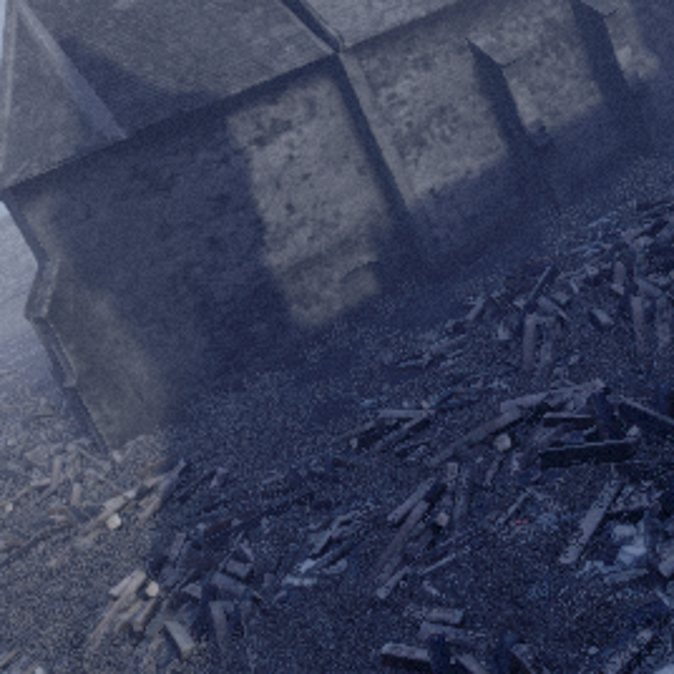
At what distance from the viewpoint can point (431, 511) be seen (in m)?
11.3

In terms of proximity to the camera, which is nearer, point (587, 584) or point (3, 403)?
point (587, 584)

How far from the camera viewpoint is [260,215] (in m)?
20.9

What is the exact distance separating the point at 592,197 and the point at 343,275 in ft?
26.9

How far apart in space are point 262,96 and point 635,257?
34.8 feet

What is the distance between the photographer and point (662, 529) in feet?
27.9

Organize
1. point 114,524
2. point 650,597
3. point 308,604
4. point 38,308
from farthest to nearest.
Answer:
point 38,308
point 114,524
point 308,604
point 650,597

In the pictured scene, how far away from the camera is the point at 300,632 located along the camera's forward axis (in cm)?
982

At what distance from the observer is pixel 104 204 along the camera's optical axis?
2003 centimetres

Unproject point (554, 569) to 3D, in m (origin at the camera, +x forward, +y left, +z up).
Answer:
(8.66, -2.36, -2.44)

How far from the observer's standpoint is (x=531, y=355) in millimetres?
14026

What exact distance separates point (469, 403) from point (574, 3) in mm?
16267

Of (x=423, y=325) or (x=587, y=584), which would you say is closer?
(x=587, y=584)

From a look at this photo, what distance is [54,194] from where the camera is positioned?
2021 centimetres

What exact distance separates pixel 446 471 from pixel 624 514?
9.43 ft

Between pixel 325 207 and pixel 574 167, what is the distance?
8.46 metres

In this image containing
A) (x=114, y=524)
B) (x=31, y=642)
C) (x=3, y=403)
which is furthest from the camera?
(x=3, y=403)

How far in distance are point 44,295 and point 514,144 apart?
13570 mm

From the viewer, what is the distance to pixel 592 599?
8.07 m

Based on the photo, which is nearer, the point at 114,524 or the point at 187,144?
the point at 114,524

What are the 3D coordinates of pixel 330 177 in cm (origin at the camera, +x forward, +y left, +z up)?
(2171, 9, 444)

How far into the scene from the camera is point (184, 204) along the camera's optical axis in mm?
20062

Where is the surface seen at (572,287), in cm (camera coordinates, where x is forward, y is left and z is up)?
(1566, -473, 104)
